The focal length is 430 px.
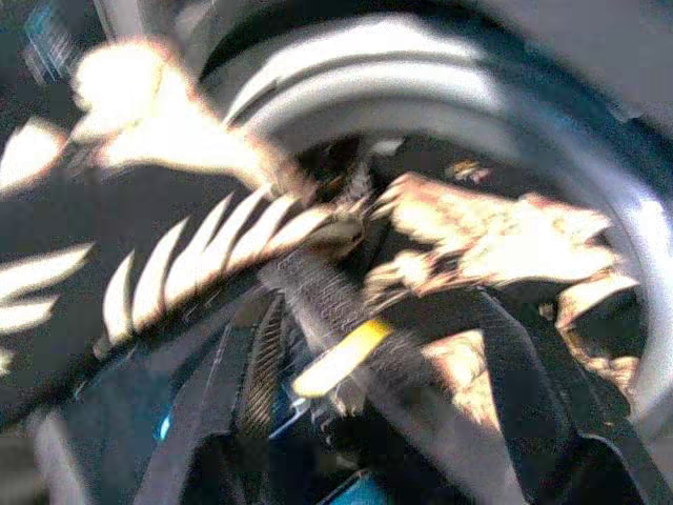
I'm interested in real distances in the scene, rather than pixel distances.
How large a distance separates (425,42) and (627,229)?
0.761 ft

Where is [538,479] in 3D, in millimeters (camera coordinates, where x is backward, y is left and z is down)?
(-75, -36, 41)

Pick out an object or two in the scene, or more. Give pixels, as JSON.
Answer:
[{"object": "yellow tag", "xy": [343, 358]}]

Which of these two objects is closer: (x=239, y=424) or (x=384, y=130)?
(x=239, y=424)

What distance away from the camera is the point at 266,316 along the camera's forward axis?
10.0 cm

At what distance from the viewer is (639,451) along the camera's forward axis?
65 millimetres

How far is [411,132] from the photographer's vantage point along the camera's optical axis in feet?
1.453

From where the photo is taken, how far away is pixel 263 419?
80 mm

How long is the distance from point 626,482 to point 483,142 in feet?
1.268

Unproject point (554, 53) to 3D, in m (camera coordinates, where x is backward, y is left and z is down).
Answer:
(-0.313, -0.160, -0.142)

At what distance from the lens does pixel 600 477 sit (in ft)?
0.213

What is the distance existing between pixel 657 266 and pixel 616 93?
0.124 meters

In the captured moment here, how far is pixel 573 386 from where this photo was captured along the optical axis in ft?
0.241

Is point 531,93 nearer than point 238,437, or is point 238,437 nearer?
point 238,437

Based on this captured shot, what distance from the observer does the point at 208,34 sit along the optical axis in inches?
12.17

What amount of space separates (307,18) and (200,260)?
0.301m

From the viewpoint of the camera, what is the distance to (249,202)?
134 mm
